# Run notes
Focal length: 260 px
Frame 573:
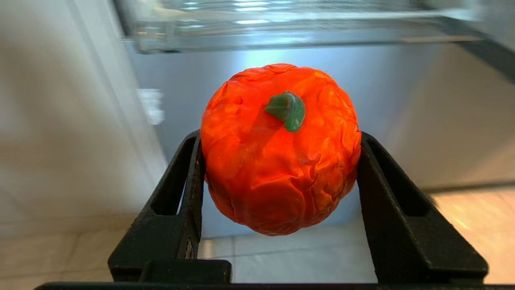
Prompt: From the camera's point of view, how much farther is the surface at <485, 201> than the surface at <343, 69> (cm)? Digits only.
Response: 57.2

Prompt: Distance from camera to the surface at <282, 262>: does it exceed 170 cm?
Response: no

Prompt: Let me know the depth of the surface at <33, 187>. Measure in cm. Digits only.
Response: 80.4

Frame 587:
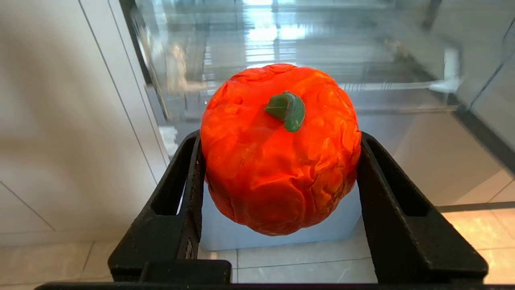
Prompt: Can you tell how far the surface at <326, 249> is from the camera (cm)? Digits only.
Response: 110.3

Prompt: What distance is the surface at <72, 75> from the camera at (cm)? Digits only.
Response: 58.1

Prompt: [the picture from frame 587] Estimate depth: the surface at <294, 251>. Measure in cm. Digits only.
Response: 109.0

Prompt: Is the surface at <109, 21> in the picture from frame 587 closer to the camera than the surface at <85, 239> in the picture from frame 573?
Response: yes

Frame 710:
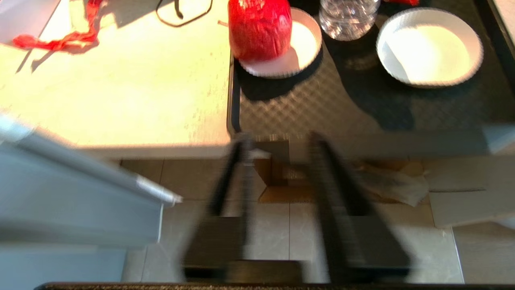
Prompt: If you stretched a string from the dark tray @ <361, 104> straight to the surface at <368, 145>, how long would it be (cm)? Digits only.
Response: 4.9

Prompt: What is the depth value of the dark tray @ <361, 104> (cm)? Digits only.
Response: 30.9

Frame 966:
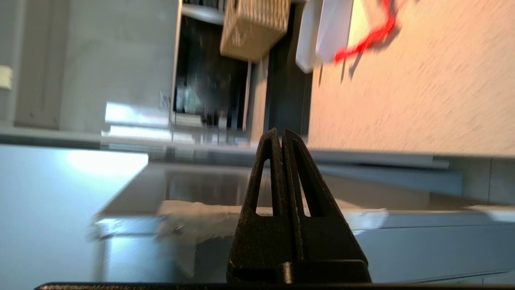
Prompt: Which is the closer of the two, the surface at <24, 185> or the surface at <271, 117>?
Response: surface at <24, 185>

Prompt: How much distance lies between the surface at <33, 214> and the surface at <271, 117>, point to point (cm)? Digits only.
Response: 65.5

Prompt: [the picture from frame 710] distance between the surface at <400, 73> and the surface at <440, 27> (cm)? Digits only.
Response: 8.4

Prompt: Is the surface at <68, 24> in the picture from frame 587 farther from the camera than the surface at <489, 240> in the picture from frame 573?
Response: no

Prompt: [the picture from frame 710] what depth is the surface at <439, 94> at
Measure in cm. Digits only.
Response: 29.4

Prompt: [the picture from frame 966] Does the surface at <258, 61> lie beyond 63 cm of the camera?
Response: yes

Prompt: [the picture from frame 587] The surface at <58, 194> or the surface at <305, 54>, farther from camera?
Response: surface at <58, 194>

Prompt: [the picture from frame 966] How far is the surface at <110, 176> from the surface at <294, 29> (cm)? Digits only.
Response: 61.7

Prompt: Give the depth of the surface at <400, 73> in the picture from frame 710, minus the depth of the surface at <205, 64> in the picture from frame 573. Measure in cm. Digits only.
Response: -21.6

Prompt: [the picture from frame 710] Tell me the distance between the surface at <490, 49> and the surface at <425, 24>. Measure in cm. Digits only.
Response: 7.8

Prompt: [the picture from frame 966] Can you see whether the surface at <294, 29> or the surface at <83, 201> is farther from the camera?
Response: surface at <294, 29>

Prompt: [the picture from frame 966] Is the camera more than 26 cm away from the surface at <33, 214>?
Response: yes

